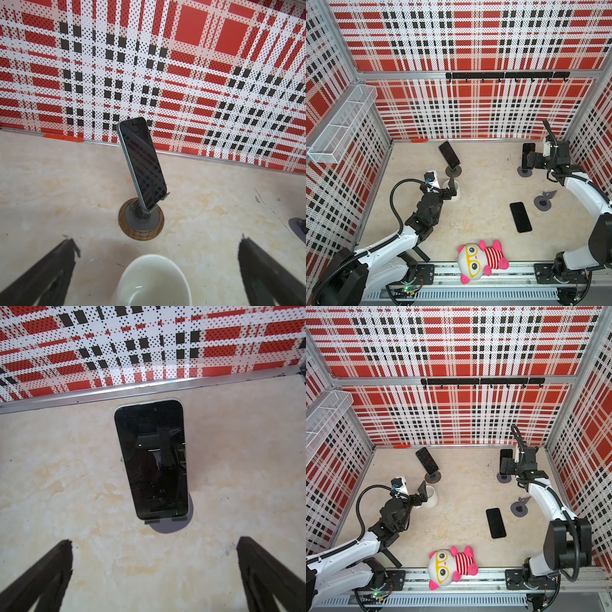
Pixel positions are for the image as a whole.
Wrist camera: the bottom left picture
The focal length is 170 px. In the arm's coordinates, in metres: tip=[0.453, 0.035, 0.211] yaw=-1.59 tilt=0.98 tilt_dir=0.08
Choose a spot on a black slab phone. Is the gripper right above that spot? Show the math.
Black slab phone: at (153, 460)
Spot straight below the gripper: (172, 558)
Offset right in the picture ≈ -0.011 m
Offset up in the picture ≈ 0.090 m
Picture right, in the arm's axes = (cos(yaw), sin(yaw)) = (cos(-1.59), sin(-1.59)) = (-0.019, -1.000)
Picture up, in the arm's axes = (-sin(yaw), cos(yaw)) = (1.000, -0.019)
Move = offset right × picture right + offset up × picture up = -0.011 × (-0.019, -1.000) + 0.090 × (1.000, -0.019) = (0.090, 0.009) m
New position = tip + move = (0.453, 0.035) + (0.090, 0.009) = (0.543, 0.044) m
Distance to move = √(0.090² + 0.009²) = 0.090 m
Lined up (within 0.02 m)? 0.090 ≥ 0.02, so no
